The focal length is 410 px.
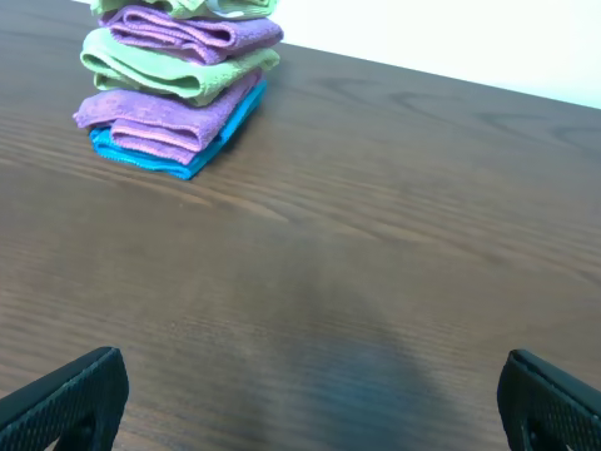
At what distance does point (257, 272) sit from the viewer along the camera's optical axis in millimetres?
286

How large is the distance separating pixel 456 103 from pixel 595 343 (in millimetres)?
333

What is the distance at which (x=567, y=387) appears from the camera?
0.072 m

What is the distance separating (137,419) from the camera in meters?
0.210

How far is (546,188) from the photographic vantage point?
0.403 metres

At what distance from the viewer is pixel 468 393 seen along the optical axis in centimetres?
24.1

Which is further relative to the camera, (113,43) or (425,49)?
(425,49)

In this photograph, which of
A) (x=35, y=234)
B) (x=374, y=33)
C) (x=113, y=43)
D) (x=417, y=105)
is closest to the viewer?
(x=35, y=234)

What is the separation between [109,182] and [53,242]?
69 millimetres

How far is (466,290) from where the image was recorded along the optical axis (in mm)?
297

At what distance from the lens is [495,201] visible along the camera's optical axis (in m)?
0.378

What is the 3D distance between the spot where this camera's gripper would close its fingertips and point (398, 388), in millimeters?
166

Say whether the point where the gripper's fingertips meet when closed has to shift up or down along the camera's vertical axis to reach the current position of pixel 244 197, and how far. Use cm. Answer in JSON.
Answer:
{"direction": "up", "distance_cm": 5.7}

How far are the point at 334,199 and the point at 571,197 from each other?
0.811ft

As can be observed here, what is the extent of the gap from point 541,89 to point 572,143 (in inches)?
5.51

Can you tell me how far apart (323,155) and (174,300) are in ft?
0.666

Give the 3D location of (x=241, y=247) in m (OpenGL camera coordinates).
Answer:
(-0.043, -0.016, -0.300)

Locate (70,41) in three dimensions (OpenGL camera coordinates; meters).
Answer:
(-0.278, 0.222, -0.494)

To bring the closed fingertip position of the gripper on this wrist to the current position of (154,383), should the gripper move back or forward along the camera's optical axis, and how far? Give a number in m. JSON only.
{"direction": "forward", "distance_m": 0.129}

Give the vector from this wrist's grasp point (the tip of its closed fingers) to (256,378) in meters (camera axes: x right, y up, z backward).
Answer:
(-0.027, -0.054, -0.137)

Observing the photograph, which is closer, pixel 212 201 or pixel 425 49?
pixel 212 201

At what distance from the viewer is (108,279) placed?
267mm

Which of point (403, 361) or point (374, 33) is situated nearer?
point (403, 361)

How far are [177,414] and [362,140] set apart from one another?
0.307m

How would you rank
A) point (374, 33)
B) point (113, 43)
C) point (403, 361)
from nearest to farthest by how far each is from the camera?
1. point (403, 361)
2. point (113, 43)
3. point (374, 33)

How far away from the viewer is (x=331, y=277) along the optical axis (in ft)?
0.953

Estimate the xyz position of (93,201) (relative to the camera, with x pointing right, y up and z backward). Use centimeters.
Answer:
(-15.9, 1.9, -31.4)
